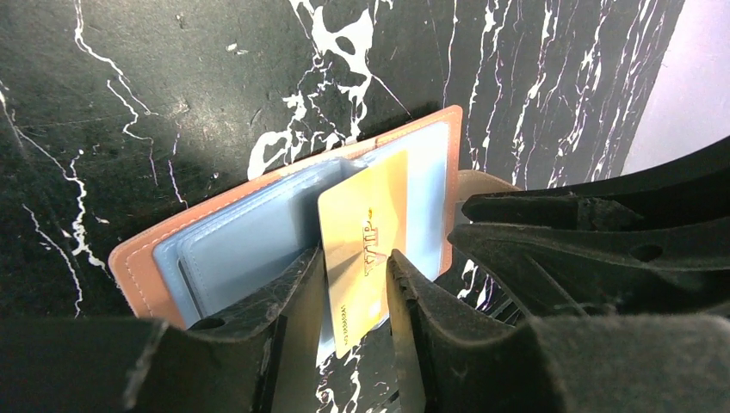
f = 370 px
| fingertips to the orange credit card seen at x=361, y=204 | 2 cm |
